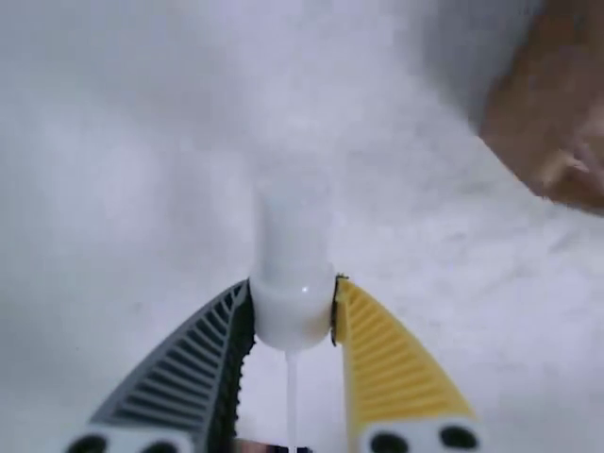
[request] The point at (517, 400) closer than the point at (524, 69)?
[A] No [B] Yes
[reply] A
[request] Which has more distance from the camera: the point at (105, 108) or the point at (310, 440)?
[A] the point at (310, 440) [B] the point at (105, 108)
[reply] A
[request] For this image, determine the depth of the point at (43, 91).
[A] 7.8 centimetres [B] 14.1 centimetres
[reply] B
[request] Find the distance between the point at (573, 325) and the camera.
[A] 20.0 centimetres [B] 39.1 centimetres
[reply] A
